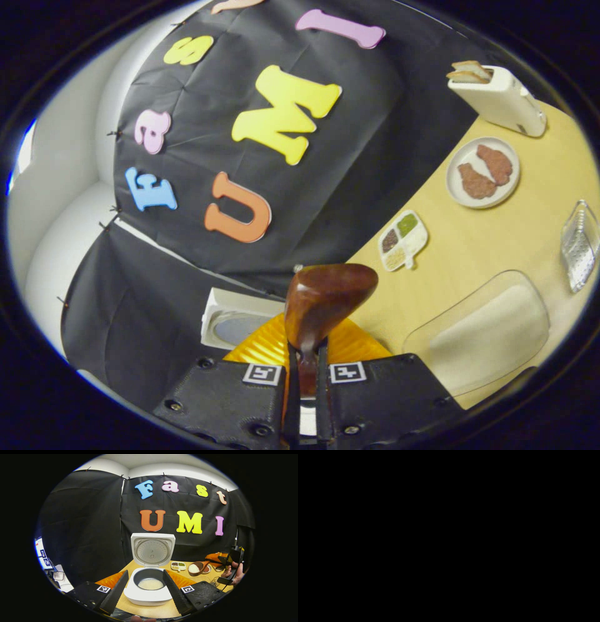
line length the rice cooker at (149,584) to the spot at pixel (175,529) - 706 mm.
line length the spot at pixel (133,516) to the spot at pixel (119,501) - 319 mm.
line length the spot at pixel (178,559) to the spot at pixel (110,560) - 877 mm.
line length the spot at pixel (162,530) to the spot at pixel (91,555) - 877 mm.
farther from camera (the spot at pixel (133,516) vs the rice cooker at (149,584)) - The spot at pixel (133,516).
the spot at pixel (91,555) distance from lens - 593 mm.
the spot at pixel (119,501) camera depth - 800 mm.
the spot at pixel (175,529) observed depth - 824 mm.
